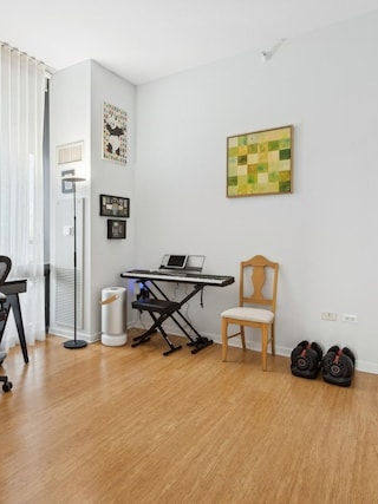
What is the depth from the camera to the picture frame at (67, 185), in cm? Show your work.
Edges: (67, 169), (67, 194)
Real size across the line of sight ~ 29.4 cm
Size in pixels = 194 - 169 = 25 px
Focal length ~ 350 px
Depth = focal length * real size / size in pixels = 350 * 29.4 / 25 = 411.6 cm
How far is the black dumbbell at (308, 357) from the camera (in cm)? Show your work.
Edges: (306, 340), (306, 378)
Real size across the line of sight ~ 33.5 cm
Size in pixels = 378 - 340 = 38 px
Depth = focal length * real size / size in pixels = 350 * 33.5 / 38 = 308.6 cm
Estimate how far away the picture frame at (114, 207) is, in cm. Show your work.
Edges: (99, 206), (130, 206)
Real size across the line of sight ~ 38.4 cm
Size in pixels = 130 - 99 = 31 px
Depth = focal length * real size / size in pixels = 350 * 38.4 / 31 = 433.5 cm
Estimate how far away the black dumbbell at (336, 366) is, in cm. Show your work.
Edges: (337, 345), (337, 386)
Real size across the line of sight ~ 33.5 cm
Size in pixels = 386 - 345 = 41 px
Depth = focal length * real size / size in pixels = 350 * 33.5 / 41 = 286.0 cm
